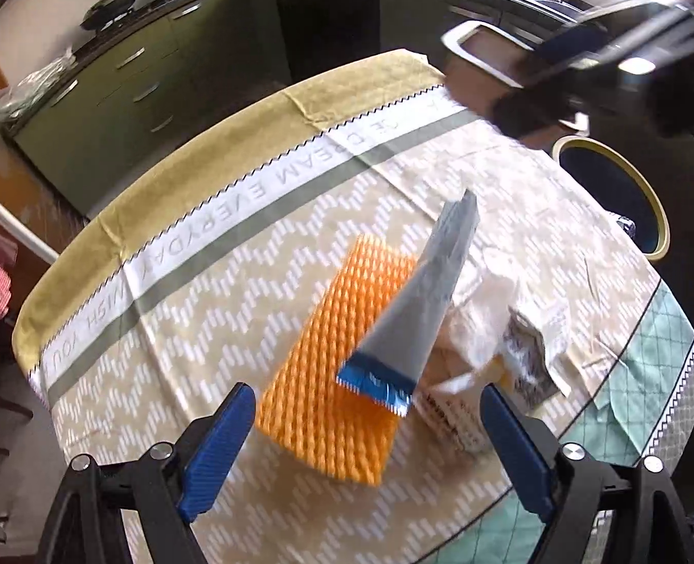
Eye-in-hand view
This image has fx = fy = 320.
How far from the camera would you say the bin at 613,194 is? Give it in metres.
=> 0.39 meters
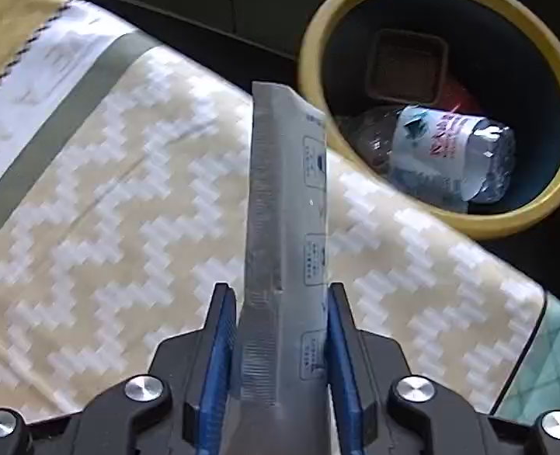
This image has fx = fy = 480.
How far from the camera would you say the desk at 95,218 is? Give it in metres.
=> 0.24 meters
